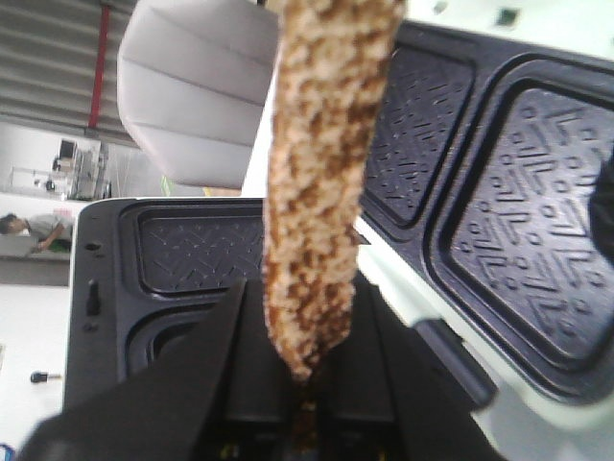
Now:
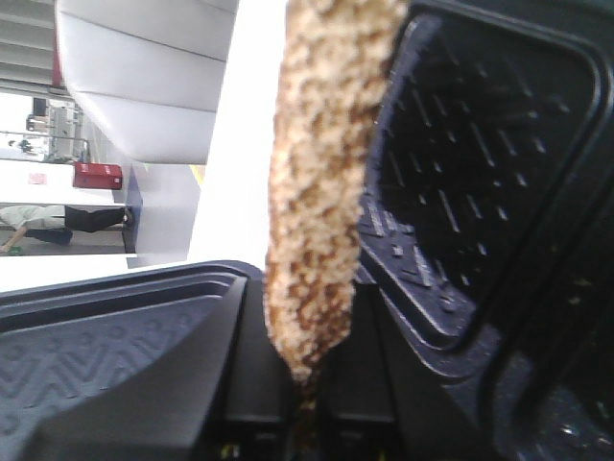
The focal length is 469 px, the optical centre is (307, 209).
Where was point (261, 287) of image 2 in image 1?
on the gripper
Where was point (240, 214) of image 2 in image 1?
hidden
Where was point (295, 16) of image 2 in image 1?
on the gripper
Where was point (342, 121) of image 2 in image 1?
moved
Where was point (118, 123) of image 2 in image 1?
[163, 151]
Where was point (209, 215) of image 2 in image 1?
hidden
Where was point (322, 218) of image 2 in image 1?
moved
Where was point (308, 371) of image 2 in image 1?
moved
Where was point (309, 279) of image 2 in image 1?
moved
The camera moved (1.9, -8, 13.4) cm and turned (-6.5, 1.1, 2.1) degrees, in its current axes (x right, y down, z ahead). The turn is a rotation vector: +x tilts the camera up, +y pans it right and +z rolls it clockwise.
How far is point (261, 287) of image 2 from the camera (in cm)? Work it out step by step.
Match in image 1: it moves with the camera, so can't triangulate
Estimated depth ~ 10.6 cm
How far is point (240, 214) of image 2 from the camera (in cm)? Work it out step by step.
Match in image 1: hidden, so can't triangulate
Estimated depth ~ 50.4 cm
